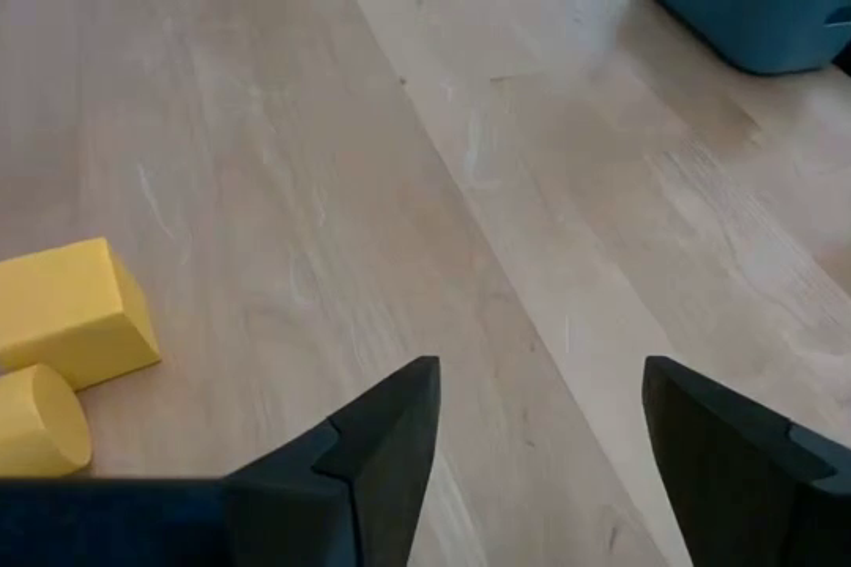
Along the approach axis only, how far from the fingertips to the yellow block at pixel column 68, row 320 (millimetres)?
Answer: about 25 mm
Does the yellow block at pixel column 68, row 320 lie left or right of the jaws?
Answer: left
